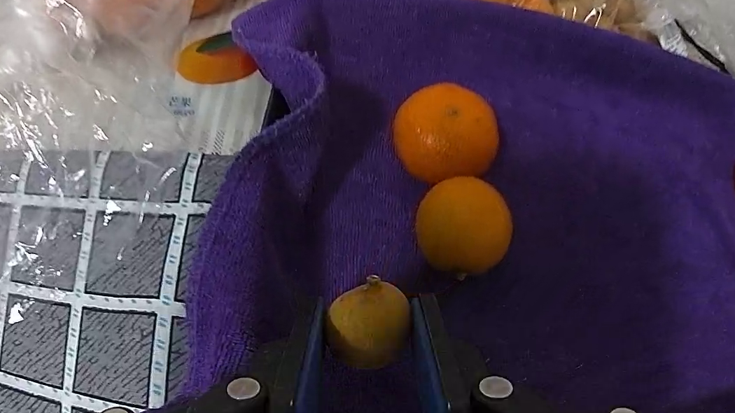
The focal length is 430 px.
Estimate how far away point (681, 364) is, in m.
0.141
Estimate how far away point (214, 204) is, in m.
0.123
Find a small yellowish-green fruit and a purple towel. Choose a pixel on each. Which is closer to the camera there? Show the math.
Small yellowish-green fruit: pixel (367, 324), depth ~ 10.5 cm
Purple towel: pixel (584, 145), depth ~ 19.3 cm
Compare the depths: 10.5 < 19.3
Closer to the camera: small yellowish-green fruit
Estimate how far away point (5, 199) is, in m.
0.145
